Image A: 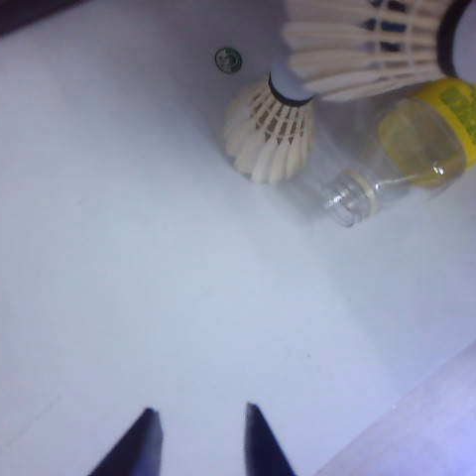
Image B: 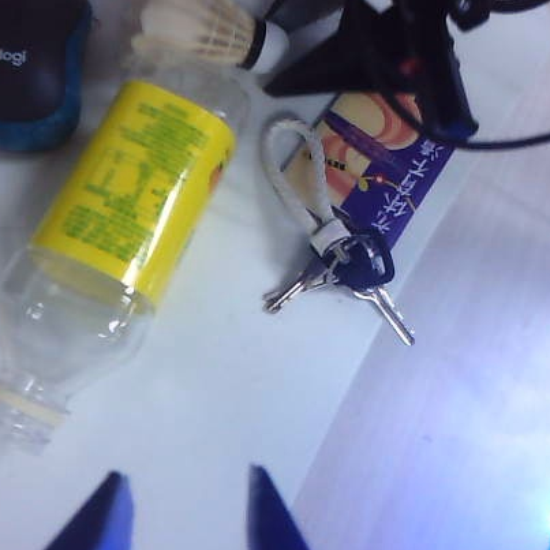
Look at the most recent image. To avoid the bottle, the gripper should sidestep right.
